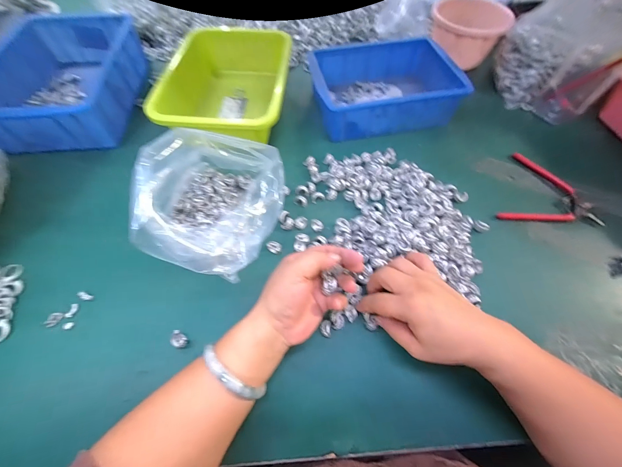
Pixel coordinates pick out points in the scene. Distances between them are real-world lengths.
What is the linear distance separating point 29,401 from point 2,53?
0.561m

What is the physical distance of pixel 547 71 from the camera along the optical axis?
45.1 centimetres

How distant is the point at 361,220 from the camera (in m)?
0.362

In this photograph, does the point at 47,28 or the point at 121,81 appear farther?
the point at 47,28

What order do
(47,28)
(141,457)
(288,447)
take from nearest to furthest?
(141,457) → (288,447) → (47,28)

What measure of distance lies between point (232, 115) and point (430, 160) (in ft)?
1.188

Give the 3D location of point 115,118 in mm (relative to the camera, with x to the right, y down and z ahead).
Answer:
(-325, -190, 434)

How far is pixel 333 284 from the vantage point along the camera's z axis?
278 millimetres

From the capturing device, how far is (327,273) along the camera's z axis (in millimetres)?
280

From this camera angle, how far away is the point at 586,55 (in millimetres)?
446

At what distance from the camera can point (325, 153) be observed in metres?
0.436

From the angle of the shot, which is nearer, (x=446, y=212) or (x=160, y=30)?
(x=446, y=212)

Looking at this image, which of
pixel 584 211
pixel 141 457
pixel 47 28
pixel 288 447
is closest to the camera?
pixel 141 457

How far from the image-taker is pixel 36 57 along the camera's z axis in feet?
1.655

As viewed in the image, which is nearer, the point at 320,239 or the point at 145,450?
the point at 145,450

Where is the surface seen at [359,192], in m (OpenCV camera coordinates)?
(0.072, -0.061, 0.389)

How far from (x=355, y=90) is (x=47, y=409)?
627 mm

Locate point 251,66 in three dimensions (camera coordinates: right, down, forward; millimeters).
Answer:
(-130, -365, 572)

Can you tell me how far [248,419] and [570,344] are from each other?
0.362 m

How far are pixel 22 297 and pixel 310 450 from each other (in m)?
0.378

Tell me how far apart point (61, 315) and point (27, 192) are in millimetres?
227

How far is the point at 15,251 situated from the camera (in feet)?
1.137

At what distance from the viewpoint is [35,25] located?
19.37 inches
